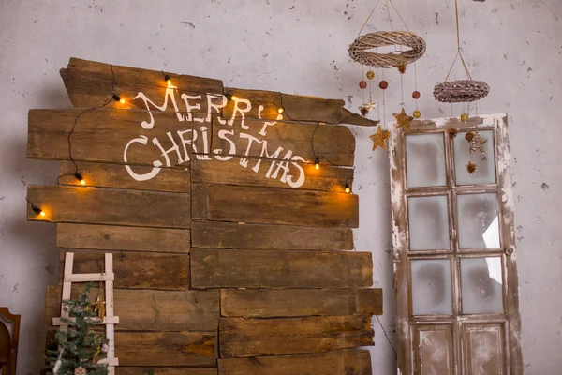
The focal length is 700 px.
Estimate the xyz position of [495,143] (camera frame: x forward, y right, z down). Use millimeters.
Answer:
(5047, 1534, -312)

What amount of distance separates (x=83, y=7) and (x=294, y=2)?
152 centimetres

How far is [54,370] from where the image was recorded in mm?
3627

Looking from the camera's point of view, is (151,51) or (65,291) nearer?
(65,291)

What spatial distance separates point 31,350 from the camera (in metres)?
4.43

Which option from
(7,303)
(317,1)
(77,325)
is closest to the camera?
(77,325)

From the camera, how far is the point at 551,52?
5.45 meters

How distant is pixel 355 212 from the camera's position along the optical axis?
4.86 meters

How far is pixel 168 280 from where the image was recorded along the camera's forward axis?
167 inches

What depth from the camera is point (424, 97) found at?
5.36m

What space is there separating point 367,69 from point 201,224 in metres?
1.84

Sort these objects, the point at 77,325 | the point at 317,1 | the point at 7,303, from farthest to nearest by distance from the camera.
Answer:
the point at 317,1 > the point at 7,303 > the point at 77,325

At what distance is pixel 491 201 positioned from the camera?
5016 mm

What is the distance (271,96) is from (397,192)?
1.15m

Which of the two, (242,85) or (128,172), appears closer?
(128,172)

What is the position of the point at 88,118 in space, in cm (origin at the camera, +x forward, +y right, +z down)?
(423, -116, -41)

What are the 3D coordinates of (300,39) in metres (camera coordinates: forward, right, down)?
(5.23, 0.14, -1.10)

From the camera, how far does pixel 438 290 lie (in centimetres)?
495

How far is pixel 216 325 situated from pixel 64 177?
1.28 m

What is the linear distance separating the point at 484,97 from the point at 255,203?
76.6 inches

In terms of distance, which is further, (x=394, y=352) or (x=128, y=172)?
(x=394, y=352)

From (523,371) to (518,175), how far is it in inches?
56.0

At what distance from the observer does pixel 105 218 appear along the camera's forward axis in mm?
4168
